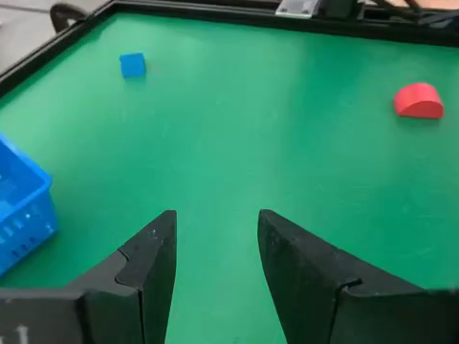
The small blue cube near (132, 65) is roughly 3.1 centimetres across.
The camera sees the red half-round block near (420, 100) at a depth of 28.7 centimetres.
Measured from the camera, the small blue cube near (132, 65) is 39.1 centimetres away.
